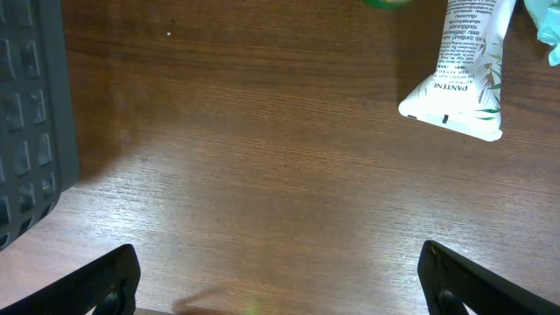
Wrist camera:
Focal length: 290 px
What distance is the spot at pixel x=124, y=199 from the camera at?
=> It's roughly 31.0 centimetres from the lens.
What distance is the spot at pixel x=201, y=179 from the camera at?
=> It's roughly 29.3 centimetres from the lens.
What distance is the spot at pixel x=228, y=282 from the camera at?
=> It's roughly 33.2 centimetres from the lens.
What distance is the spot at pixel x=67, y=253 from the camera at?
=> It's roughly 34.1 centimetres from the lens.
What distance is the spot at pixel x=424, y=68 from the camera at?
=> It's roughly 24.0 centimetres from the lens.
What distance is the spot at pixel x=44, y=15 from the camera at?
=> It's roughly 23.1 centimetres from the lens.
